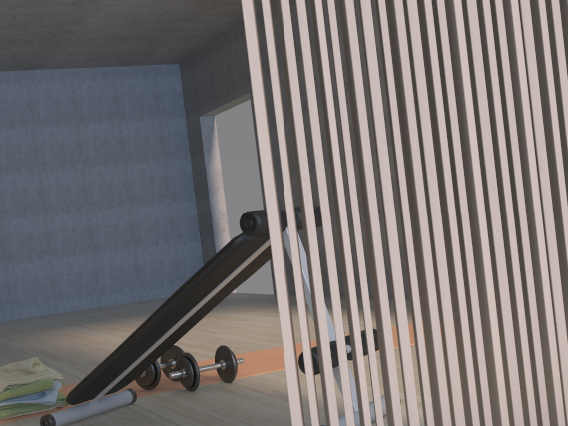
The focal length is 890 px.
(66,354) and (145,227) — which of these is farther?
(145,227)

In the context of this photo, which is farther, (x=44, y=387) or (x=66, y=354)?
(x=66, y=354)

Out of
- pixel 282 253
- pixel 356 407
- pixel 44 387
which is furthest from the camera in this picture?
pixel 44 387

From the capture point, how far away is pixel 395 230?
4.72 feet

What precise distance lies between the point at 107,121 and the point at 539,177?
9.07 metres

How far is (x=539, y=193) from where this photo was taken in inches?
62.9

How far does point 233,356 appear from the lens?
3979 millimetres

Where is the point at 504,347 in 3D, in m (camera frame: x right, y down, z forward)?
(0.38, 0.23, 1.54)

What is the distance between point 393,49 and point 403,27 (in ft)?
0.17

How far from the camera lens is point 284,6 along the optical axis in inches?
54.3

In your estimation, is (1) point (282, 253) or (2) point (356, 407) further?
(2) point (356, 407)

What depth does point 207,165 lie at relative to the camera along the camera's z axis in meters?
10.3

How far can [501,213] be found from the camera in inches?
62.0

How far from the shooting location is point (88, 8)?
303 inches

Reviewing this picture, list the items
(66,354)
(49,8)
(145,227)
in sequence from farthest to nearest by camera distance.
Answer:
(145,227) → (49,8) → (66,354)

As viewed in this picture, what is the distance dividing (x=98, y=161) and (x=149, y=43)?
1.60 meters

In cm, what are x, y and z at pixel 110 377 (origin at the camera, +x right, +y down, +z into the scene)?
(-67, 64, 338)

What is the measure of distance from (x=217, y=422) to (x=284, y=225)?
2.68 ft

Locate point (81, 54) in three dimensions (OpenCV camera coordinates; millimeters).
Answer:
(-2171, -1699, 9450)

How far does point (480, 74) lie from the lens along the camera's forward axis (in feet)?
5.04

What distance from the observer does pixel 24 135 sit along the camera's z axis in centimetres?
981

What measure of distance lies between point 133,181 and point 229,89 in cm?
176

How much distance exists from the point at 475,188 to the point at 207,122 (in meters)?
8.93
